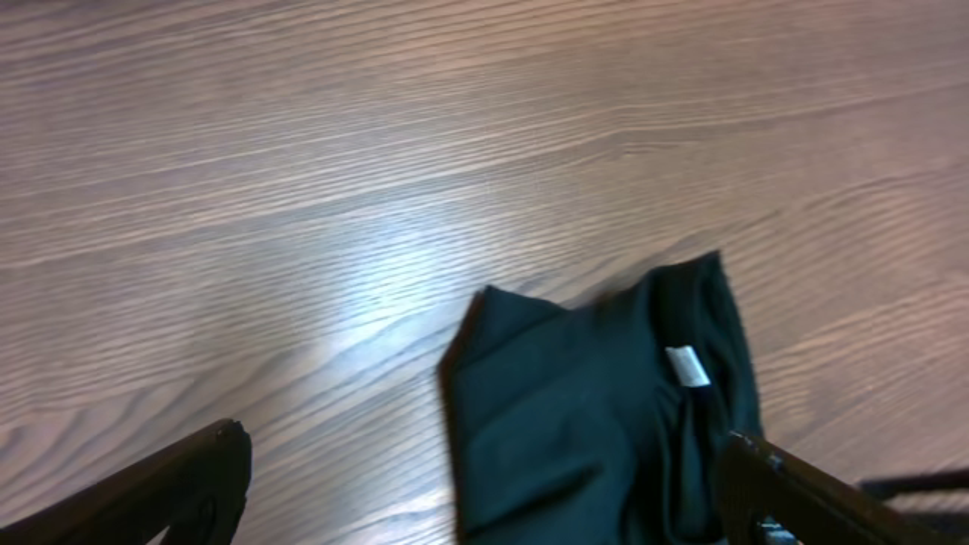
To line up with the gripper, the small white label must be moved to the left in this image.
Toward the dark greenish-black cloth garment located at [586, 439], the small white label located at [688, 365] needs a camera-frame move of 6.5cm left, 5.5cm down and 1.6cm forward.
